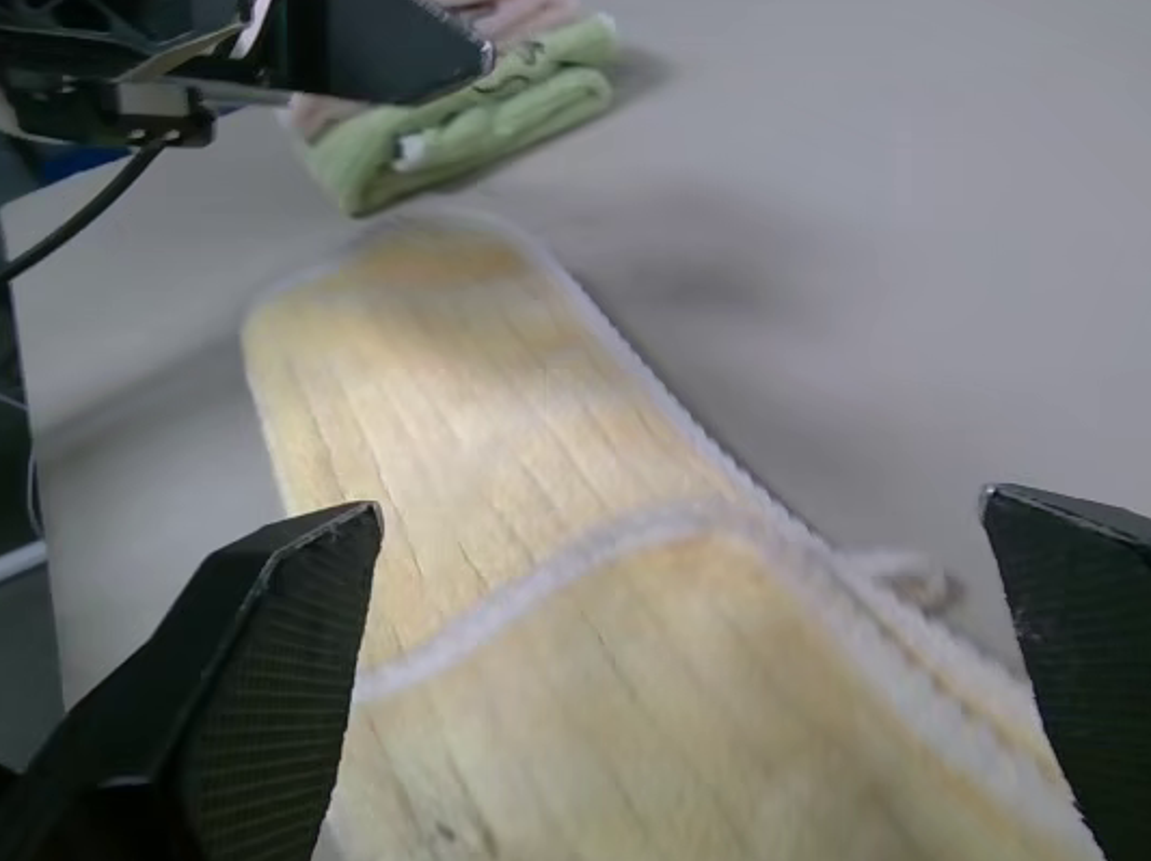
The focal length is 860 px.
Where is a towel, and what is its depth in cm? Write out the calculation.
Position in the image: (575, 646)
Edges: (334, 836), (883, 554)
Size in the image = √((883 − 334)² + (836 − 554)²) = 617 px
Physical size ≈ 14.1 cm
Depth = focal length × physical size / size in the image = 860 × 14.1 / 617 = 19.7 cm
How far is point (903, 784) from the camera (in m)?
0.158
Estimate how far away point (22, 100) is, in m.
0.191
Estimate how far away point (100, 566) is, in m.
0.280
